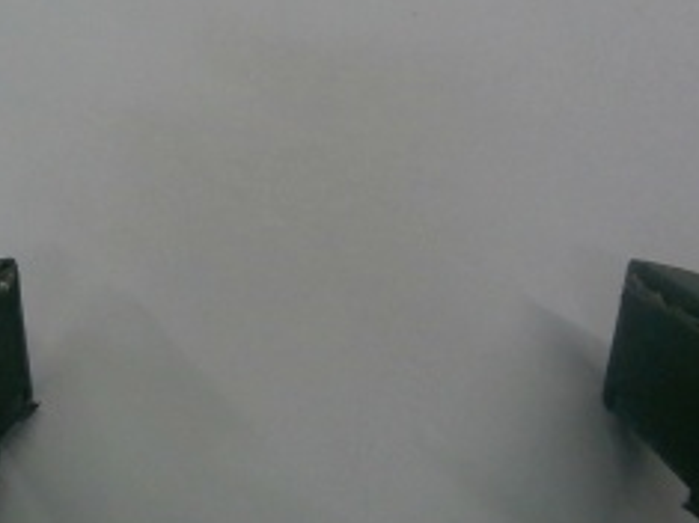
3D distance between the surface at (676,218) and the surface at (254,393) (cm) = 8.9
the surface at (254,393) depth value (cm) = 11.3
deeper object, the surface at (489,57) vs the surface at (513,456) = surface at (489,57)
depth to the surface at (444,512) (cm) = 11.1
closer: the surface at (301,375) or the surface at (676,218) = surface at (301,375)
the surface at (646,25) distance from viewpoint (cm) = 15.4
